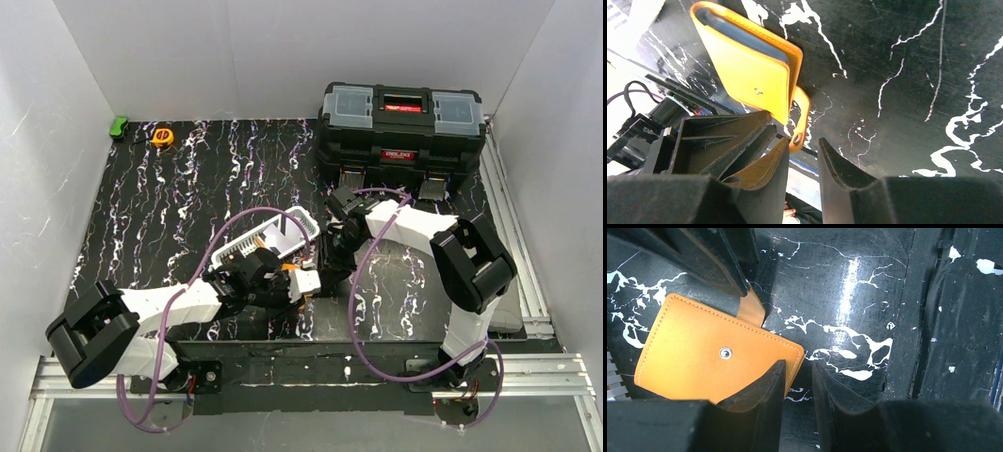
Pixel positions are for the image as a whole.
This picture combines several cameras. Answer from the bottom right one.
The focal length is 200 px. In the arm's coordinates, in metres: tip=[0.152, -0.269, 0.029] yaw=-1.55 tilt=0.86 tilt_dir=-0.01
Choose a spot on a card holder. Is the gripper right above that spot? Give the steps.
Card holder: pixel (700, 354)
Where the gripper would land: (797, 365)
Gap right in the image ≈ -0.070 m
Gap up in the image ≈ 0.009 m
Image right, in the arm's axes = (cos(yaw), sin(yaw)) = (cos(-1.55), sin(-1.55)) = (0.021, -1.000)
Image up, in the arm's axes = (-sin(yaw), cos(yaw)) = (1.000, 0.021)
Move = gap right * image right + gap up * image up = -0.070 * (0.021, -1.000) + 0.009 * (1.000, 0.021) = (0.008, 0.070) m
Goal = tip + move = (0.152, -0.269) + (0.008, 0.070) = (0.160, -0.199) m
Distance to move = sqrt(0.008^2 + 0.070^2) = 0.070 m
Lined up (within 0.02 m)? 0.070 >= 0.02, so no
